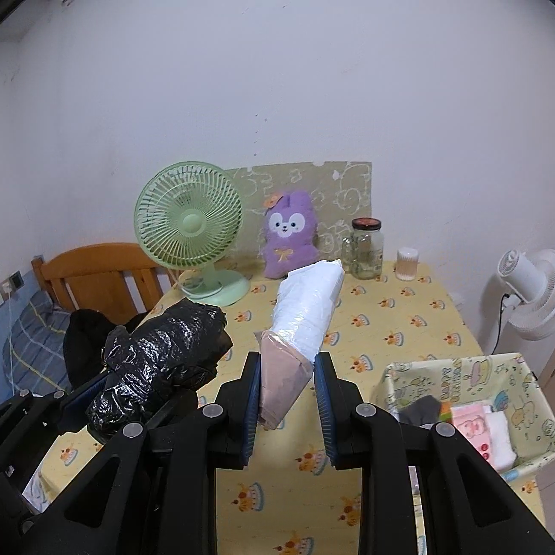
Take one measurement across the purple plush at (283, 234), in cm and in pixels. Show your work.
Actual size ~ 12.2 cm
Edges: (266, 235), (315, 233)
Size in the image = sqrt((315 - 266)**2 + (235 - 233)**2) = 49 px
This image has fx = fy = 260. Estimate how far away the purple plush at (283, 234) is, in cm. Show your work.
Depth = focal length * actual size / size in the image = 260 * 12.2 / 49 = 64.7 cm
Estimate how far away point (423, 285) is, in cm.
58.2
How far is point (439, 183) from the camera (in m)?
0.588
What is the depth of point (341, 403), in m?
0.083
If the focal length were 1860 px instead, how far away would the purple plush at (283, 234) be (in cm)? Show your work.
Depth = focal length * actual size / size in the image = 1860 * 12.2 / 49 = 463.1 cm
